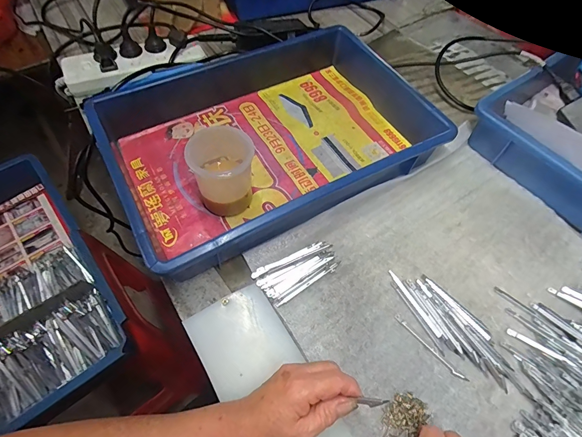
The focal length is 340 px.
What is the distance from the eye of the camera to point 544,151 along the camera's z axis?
436mm

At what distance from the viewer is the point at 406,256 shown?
43.2 centimetres

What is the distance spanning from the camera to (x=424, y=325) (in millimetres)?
386

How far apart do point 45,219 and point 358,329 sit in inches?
22.40

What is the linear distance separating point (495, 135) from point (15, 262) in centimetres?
78.0

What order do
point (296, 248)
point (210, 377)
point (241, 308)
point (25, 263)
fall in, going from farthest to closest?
1. point (25, 263)
2. point (296, 248)
3. point (241, 308)
4. point (210, 377)

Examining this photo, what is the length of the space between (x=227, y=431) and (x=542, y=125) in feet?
1.64

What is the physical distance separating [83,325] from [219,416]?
265 millimetres

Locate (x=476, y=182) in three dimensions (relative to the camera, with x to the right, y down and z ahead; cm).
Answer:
(27.3, -5.4, 49.5)

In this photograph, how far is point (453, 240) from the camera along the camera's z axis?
0.45 m

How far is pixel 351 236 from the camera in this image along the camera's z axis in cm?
44.6

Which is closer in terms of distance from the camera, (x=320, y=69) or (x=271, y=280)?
(x=271, y=280)

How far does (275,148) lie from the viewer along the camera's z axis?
0.50 meters

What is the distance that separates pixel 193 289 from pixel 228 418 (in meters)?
0.15

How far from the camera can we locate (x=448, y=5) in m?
0.71

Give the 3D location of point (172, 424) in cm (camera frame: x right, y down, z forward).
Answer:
(-10.0, 17.4, 28.4)

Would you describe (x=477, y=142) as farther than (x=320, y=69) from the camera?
No

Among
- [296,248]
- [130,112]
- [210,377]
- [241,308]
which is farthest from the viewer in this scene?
[130,112]

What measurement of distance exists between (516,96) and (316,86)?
0.34 meters

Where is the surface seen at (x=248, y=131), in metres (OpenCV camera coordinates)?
(-0.066, -0.134, 0.517)

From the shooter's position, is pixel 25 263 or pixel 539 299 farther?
pixel 25 263

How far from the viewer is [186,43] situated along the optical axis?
56.2 centimetres

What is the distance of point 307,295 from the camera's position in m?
0.40
